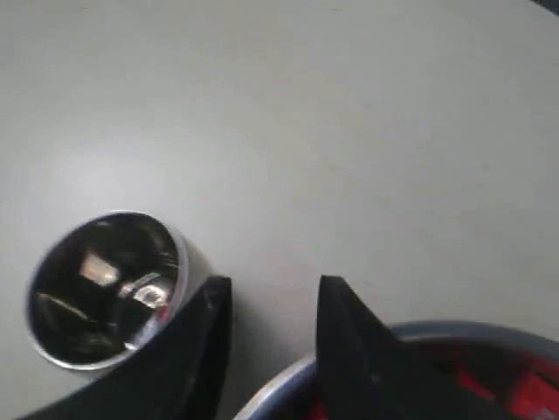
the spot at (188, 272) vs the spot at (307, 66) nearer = spot at (188, 272)
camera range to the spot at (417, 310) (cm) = 23.8
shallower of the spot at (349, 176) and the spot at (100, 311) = spot at (100, 311)
